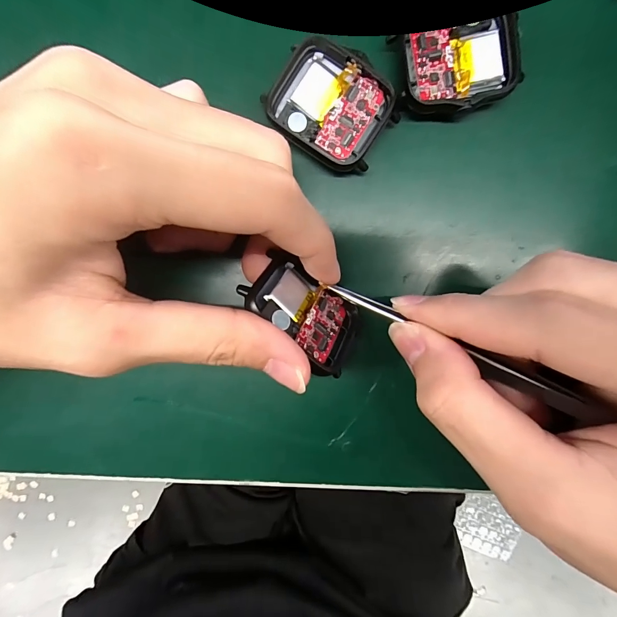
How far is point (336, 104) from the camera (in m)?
0.13
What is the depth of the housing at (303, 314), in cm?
13.3
